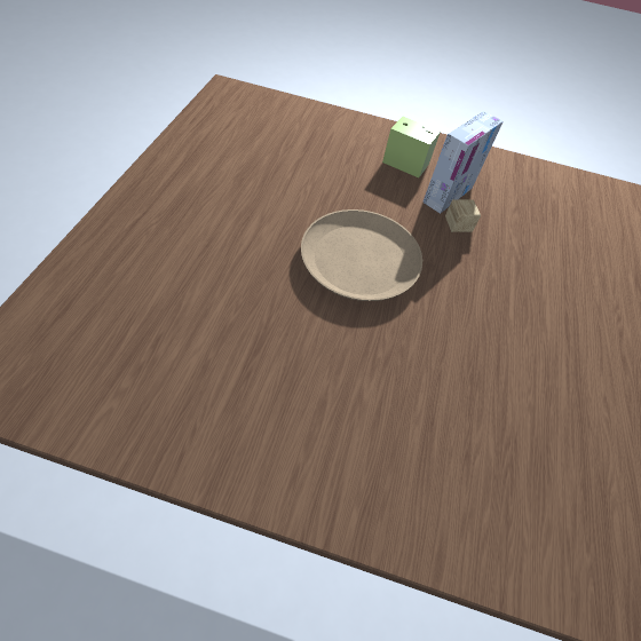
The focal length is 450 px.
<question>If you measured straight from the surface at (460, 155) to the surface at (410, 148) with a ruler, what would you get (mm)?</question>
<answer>136 mm</answer>
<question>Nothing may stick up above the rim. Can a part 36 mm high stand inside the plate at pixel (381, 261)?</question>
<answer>No</answer>
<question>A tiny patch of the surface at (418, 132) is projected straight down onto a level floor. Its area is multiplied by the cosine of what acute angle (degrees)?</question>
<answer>0 deg</answer>
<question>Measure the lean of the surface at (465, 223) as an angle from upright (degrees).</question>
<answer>0 deg</answer>
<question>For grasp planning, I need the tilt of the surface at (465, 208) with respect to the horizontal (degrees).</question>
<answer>1 deg</answer>
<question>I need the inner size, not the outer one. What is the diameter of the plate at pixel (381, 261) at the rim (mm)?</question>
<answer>183 mm</answer>
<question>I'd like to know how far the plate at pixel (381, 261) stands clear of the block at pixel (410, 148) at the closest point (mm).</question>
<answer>160 mm</answer>
